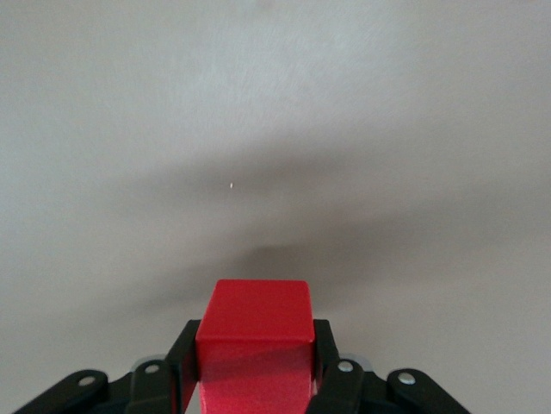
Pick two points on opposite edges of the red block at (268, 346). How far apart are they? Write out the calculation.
Real span ≈ 4.7 cm
Endpoints: (195, 346), (313, 346)
Span in pixels = 313 - 195 = 118 px
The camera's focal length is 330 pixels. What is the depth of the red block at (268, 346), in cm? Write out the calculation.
Distance from the camera = focal length × real span / span in pixels = 330 × 4.7 / 118 = 13.1 cm
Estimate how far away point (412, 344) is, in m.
0.273
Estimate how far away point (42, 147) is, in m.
0.224
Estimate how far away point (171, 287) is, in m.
0.255
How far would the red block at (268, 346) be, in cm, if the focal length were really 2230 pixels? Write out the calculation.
Distance from the camera = focal length × real span / span in pixels = 2230 × 4.7 / 118 = 88.8 cm
